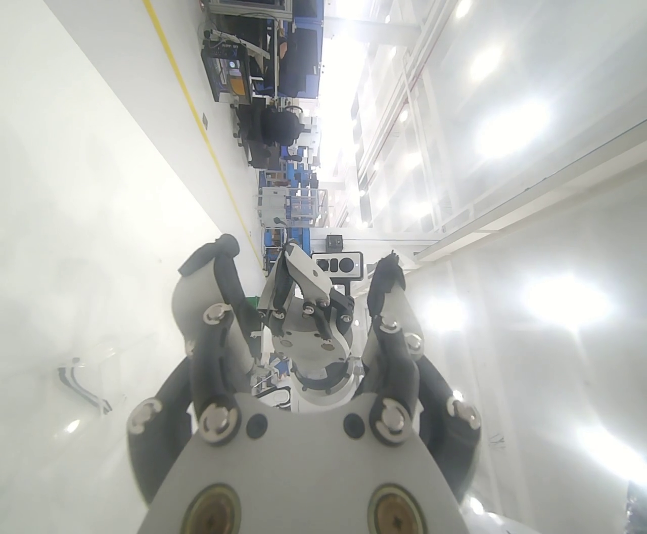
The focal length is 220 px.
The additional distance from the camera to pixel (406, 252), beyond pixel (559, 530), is 7.7 ft.
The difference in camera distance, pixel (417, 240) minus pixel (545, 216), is 6.7 ft.
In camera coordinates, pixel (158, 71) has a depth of 4.9 ft.
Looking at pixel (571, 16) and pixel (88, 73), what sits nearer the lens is pixel (88, 73).
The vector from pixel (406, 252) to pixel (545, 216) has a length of 7.3 ft.
